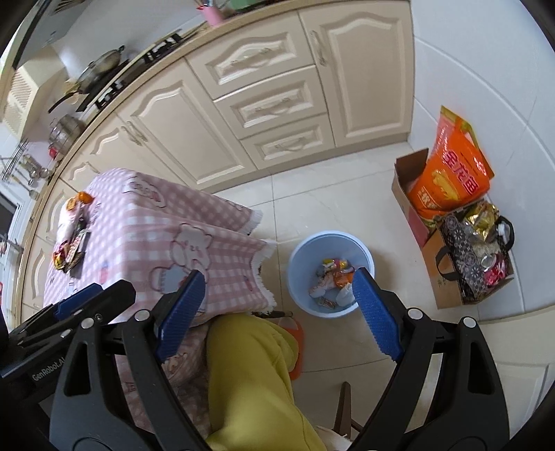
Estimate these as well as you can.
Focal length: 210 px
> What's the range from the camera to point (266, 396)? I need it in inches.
about 10 in
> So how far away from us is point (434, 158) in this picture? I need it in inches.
about 22 in
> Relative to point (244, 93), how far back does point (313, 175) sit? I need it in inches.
about 14 in
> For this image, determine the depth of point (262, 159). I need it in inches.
about 40 in
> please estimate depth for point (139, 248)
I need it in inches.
about 8 in
